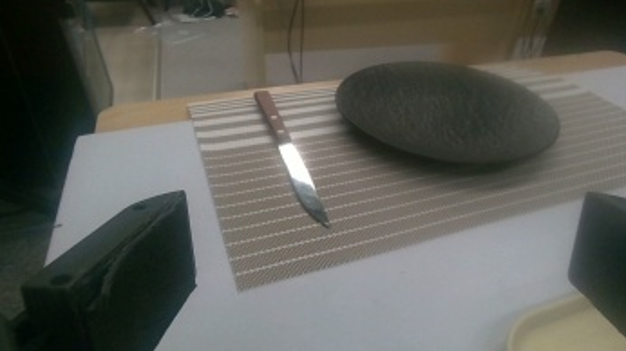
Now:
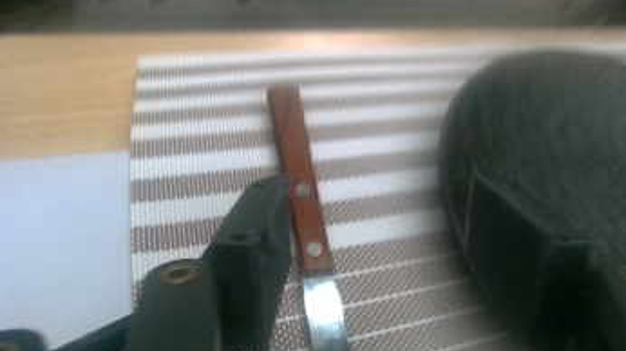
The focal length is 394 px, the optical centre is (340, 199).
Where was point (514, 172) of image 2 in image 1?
[379, 104]
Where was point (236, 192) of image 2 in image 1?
[245, 126]
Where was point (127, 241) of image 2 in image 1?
[196, 142]
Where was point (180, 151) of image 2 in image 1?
[215, 119]
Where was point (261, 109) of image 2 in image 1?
[252, 105]
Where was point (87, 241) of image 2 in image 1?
[179, 144]
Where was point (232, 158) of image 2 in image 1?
[240, 118]
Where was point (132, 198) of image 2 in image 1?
[196, 131]
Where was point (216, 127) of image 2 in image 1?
[231, 111]
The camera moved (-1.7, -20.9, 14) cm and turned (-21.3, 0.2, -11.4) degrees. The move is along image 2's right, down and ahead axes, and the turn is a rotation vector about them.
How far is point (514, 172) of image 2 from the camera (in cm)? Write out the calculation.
Same point in image 1: (379, 104)
Lens distortion: small
Without the rotation = (379, 104) rotated by (21.3, -0.2, 11.4) degrees = (422, -62)
Shift in y = -62 − 172 = -234 px
Pixels from centre = -62 − 199 = -261 px
Depth = (focal length × move down − pixels from centre × move ahead) ÷ shift = (394 × (-20.9) − (-261) × 14) ÷ (-234) = (-8234.6 − (-3654)) ÷ (-234) = -4580.6 ÷ (-234) = 19.6 cm
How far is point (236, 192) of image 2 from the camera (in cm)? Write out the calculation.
Same point in image 1: (245, 126)
Lens distortion: small
Without the rotation = (245, 126) rotated by (21.3, -0.2, 11.4) degrees = (263, -67)
Shift in y = -67 − 192 = -259 px
Pixels from centre = -67 − 199 = -266 px
Depth = (focal length × move down − pixels from centre × move ahead) ÷ shift = (394 × (-20.9) − (-266) × 14) ÷ (-259) = (-8234.6 − (-3724)) ÷ (-259) = -4510.6 ÷ (-259) = 17.4 cm
